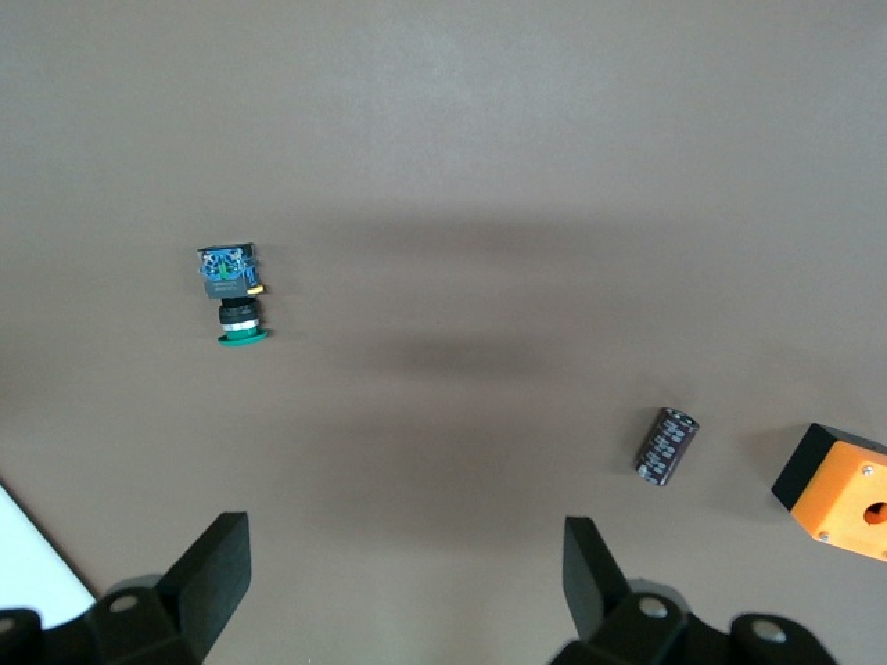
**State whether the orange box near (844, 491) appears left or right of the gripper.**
Right

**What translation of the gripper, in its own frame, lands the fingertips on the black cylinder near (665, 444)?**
Right by 0.198 meters; down by 0.065 meters; forward by 0.278 meters

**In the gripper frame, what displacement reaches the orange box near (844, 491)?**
Right by 0.323 meters; down by 0.091 meters; forward by 0.239 meters

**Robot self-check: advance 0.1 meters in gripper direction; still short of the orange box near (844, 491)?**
Yes

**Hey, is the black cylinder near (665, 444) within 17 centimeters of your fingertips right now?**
No

